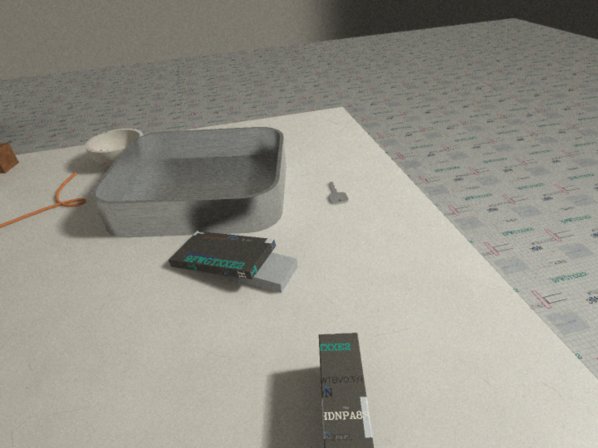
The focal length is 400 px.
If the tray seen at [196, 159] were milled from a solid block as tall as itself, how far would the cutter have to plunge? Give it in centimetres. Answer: 4
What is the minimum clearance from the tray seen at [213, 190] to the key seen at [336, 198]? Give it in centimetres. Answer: 6
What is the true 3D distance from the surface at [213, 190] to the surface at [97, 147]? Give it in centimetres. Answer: 24
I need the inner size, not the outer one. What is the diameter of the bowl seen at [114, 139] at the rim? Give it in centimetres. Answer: 8
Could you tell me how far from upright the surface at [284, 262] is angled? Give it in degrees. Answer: 90
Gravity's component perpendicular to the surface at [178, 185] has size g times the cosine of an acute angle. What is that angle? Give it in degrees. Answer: 0
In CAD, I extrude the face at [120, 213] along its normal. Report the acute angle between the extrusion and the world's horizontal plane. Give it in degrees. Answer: 0
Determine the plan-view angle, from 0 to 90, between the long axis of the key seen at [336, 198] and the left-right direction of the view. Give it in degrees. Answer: 80
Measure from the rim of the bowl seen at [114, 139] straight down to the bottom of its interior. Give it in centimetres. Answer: 3
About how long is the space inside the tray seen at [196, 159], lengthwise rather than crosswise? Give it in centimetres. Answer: 22
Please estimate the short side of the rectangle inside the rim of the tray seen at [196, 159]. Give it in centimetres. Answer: 19
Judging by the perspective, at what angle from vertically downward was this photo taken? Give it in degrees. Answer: 53
